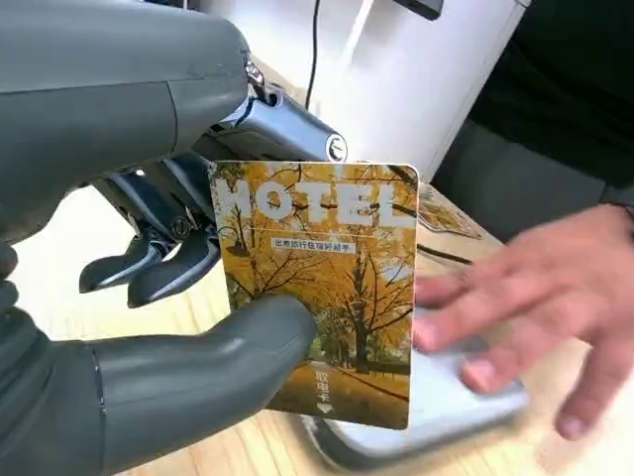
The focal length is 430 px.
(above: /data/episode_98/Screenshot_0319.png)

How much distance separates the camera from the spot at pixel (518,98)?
50.7 centimeters

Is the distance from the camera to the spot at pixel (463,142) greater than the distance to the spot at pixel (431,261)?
Yes

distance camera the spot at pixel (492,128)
53.5 centimeters

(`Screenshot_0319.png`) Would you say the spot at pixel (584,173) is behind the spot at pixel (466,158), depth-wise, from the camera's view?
No

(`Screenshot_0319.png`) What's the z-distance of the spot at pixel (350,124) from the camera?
46.9 centimeters

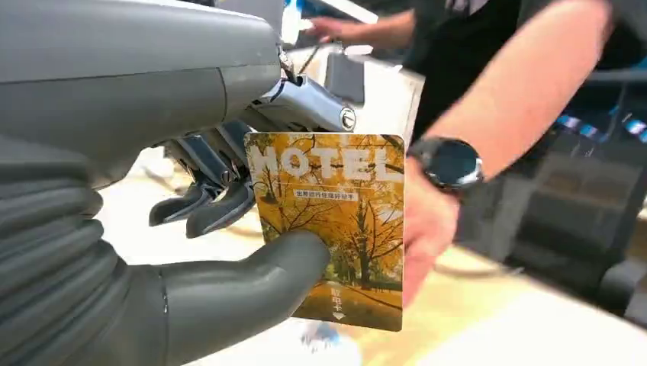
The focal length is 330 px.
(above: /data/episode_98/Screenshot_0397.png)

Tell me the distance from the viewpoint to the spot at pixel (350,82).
44.4 centimeters

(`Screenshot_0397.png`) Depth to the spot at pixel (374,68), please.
50.6 centimeters

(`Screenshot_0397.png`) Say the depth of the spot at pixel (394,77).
53.0 centimeters

